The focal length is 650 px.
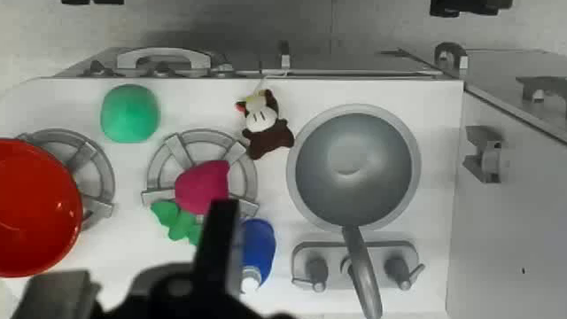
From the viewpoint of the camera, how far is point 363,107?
0.771m

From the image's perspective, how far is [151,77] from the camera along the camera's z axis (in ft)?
2.490

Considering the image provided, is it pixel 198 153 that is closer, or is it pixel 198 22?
pixel 198 153

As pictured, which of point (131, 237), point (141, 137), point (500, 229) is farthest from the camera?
point (131, 237)

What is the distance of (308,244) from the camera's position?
807 mm

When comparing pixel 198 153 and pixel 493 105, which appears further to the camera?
pixel 198 153

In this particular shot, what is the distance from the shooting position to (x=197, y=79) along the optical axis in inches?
29.68

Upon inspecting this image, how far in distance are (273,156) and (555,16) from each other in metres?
0.670

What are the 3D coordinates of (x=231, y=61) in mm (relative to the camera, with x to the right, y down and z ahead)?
(-70, -133, 884)

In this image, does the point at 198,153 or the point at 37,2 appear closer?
the point at 198,153

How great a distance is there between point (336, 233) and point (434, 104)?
19.9 cm

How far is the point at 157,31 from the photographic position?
1.167m

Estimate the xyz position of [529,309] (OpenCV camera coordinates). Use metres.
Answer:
(0.223, 0.136, 0.584)

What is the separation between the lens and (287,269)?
2.676 ft

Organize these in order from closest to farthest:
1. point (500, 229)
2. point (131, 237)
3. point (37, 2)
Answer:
point (500, 229)
point (131, 237)
point (37, 2)

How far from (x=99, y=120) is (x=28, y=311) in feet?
2.236

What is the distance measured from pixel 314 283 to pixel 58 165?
12.57 inches

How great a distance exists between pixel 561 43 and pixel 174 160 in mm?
770

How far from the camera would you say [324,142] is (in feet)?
2.593

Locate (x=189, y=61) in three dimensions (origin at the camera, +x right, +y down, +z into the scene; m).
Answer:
(-0.123, -0.129, 0.857)

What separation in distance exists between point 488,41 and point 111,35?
26.62 inches

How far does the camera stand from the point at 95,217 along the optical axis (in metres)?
0.786

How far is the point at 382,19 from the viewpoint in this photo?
1163 millimetres
